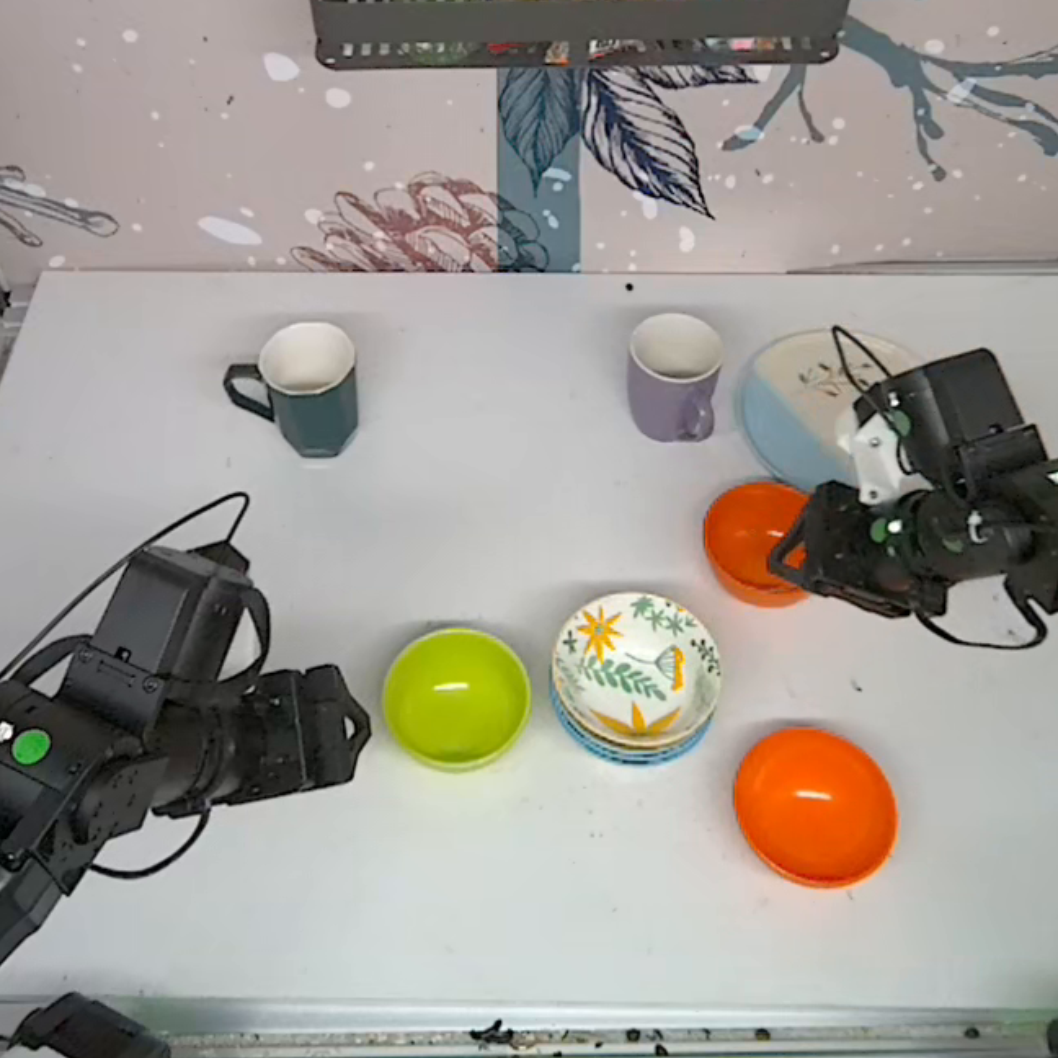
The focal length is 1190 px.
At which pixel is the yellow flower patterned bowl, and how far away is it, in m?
(632, 670), 0.901 m
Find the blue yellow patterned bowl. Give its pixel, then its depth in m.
(622, 755), 0.842 m
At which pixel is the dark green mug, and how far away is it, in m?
(306, 373), 1.068 m
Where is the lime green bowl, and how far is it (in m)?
(457, 696), 0.914 m
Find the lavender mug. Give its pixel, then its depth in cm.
(675, 356), 110.7 cm
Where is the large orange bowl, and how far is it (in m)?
(815, 805), 0.865 m
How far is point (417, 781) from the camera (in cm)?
88.5
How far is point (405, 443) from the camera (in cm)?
110.5
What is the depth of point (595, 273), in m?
1.261
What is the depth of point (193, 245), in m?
1.235
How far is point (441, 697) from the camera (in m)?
0.911
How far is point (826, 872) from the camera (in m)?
0.808
